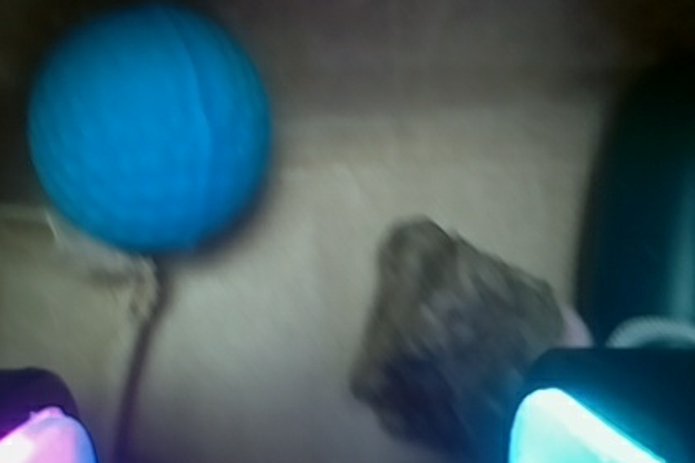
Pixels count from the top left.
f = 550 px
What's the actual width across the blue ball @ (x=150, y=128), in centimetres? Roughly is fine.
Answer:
~4 centimetres
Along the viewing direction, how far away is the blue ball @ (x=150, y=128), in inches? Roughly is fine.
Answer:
~3 inches
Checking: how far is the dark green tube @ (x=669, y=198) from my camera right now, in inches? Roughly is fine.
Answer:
~4 inches
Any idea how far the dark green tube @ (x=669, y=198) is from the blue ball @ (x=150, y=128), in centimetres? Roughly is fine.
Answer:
~9 centimetres
